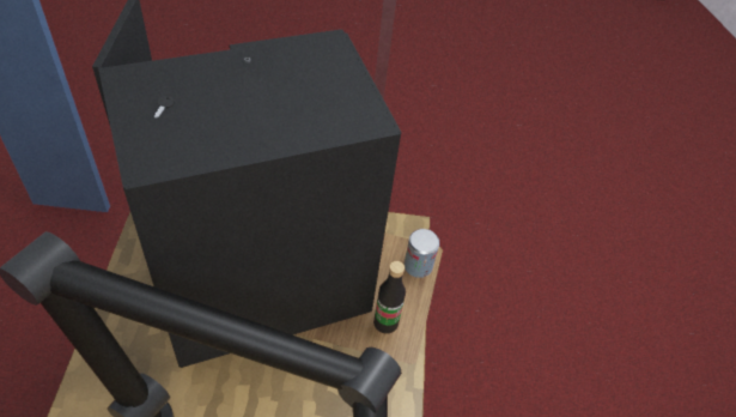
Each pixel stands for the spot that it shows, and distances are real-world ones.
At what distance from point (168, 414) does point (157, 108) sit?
2.053ft

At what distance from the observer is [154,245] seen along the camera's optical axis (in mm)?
1129

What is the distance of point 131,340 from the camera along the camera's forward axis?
4.916ft

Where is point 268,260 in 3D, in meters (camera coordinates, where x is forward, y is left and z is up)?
(1.277, 0.186, -0.098)

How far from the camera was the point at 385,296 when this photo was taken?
1.443 m

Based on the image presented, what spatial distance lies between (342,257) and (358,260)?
45mm

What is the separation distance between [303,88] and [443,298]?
150.9 cm

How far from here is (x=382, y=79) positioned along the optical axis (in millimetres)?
2855

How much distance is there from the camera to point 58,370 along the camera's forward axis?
2.248 m

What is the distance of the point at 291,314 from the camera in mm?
1461

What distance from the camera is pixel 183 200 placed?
1.072 m

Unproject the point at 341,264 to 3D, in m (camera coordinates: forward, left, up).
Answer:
(1.379, 0.053, -0.114)

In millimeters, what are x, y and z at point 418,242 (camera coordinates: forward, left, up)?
(1589, -120, -81)

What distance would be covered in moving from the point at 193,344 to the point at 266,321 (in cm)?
15.3

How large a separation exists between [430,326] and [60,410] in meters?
1.356

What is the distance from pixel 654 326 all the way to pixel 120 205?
213.3cm

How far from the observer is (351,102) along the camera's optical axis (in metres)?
1.172

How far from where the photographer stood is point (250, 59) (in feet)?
4.006
